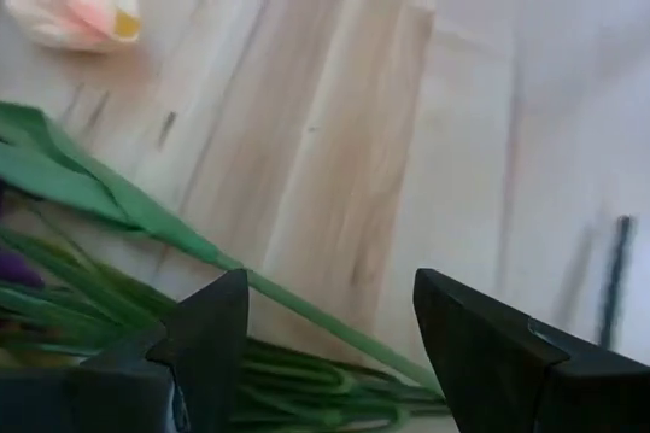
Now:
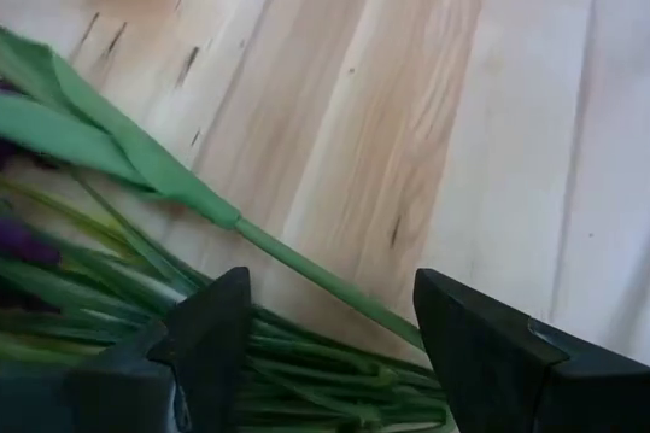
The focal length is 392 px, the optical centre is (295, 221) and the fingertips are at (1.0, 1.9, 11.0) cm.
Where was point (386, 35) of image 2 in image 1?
[343, 96]
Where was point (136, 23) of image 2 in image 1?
[119, 91]
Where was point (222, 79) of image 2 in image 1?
[198, 139]
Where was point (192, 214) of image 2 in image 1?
[176, 252]
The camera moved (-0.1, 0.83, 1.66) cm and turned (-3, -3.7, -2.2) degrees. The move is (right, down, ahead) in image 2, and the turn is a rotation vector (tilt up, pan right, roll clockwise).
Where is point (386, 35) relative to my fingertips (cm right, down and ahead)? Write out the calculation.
In image 1: (343, 96)
Lens distortion: small
Corrected for the turn = (343, 96) rotated by (3, 3.7, 2.2) degrees = (375, 74)
Shift in y = 74 - 35 = 39 px
Pixels from centre = 74 - 221 = -147 px
Depth = (focal length * move down - pixels from centre * move ahead) / shift = (392 * 0.83 - (-147) * 1.66) / 39 = (325.36 - (-244.02)) / 39 = 569.38 / 39 = 14.6 cm
Right of the camera = (x - centre x) * depth / focal length = (386 - 295) * 14.6 / 392 = 3.4 cm
Down from the camera = (y - centre y) * depth / focal length = (35 - 221) * 14.6 / 392 = -6.9 cm
Offset = (right, down, depth) - fingertips = (3.4, -6.9, 14.6) - (1.0, 1.9, 11.0) = (2.4, -8.8, 3.6) cm
Between the fingers? no
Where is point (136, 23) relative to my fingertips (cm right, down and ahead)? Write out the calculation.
In image 1: (119, 91)
Lens distortion: small
Corrected for the turn = (119, 91) rotated by (3, 3.7, 2.2) degrees = (151, 65)
Shift in y = 65 - 23 = 42 px
Pixels from centre = 65 - 221 = -156 px
Depth = (focal length * move down - pixels from centre * move ahead) / shift = (392 * 0.83 - (-156) * 1.66) / 42 = (325.36 - (-258.96)) / 42 = 584.32 / 42 = 13.9 cm
Right of the camera = (x - centre x) * depth / focal length = (136 - 295) * 13.9 / 392 = -5.6 cm
Down from the camera = (y - centre y) * depth / focal length = (23 - 221) * 13.9 / 392 = -7.0 cm
Offset = (right, down, depth) - fingertips = (-5.6, -7.0, 13.9) - (1.0, 1.9, 11.0) = (-6.6, -8.9, 2.9) cm
Between the fingers? no
